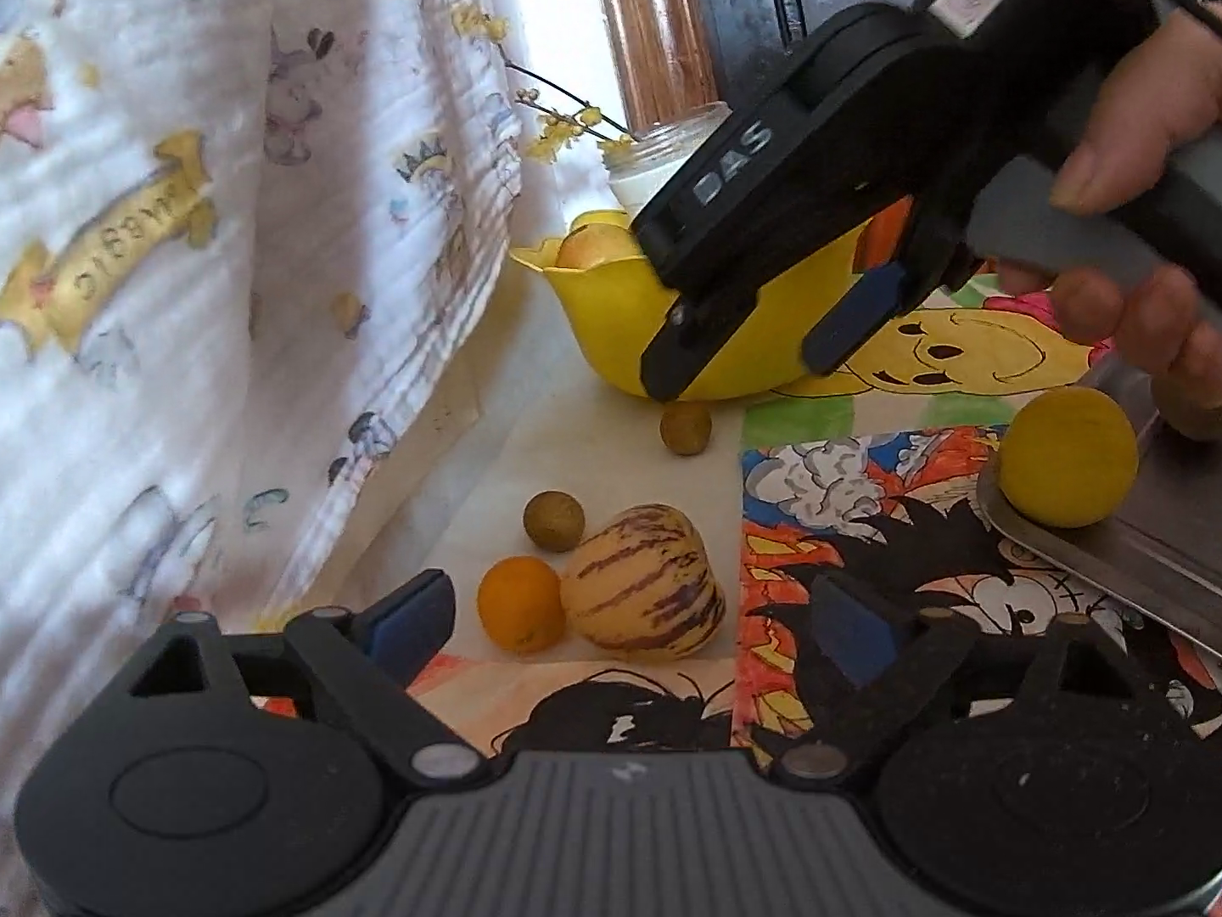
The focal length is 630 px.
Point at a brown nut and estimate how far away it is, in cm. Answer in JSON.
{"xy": [688, 424], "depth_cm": 31.8}
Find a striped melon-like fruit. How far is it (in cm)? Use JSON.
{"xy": [641, 593], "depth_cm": 18.3}
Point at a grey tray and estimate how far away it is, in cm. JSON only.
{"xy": [1140, 558], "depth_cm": 18.0}
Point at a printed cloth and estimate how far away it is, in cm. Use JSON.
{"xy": [235, 175], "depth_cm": 13.4}
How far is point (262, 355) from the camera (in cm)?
17.1
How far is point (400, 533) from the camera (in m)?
0.265
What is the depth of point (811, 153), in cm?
11.6
